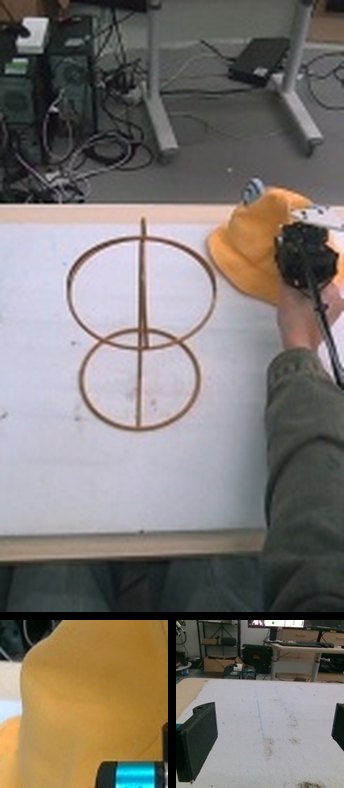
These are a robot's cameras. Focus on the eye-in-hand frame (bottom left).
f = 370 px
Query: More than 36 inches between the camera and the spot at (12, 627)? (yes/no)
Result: Yes.
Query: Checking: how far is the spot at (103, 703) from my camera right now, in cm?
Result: Approx. 16.3 centimeters.
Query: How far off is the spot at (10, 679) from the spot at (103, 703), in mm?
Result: Approx. 157 millimeters.
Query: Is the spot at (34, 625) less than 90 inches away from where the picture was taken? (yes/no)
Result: Yes.
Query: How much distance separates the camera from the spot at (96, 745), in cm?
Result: Approx. 15.7 centimeters.
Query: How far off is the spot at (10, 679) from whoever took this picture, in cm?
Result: Approx. 30.5 centimeters.
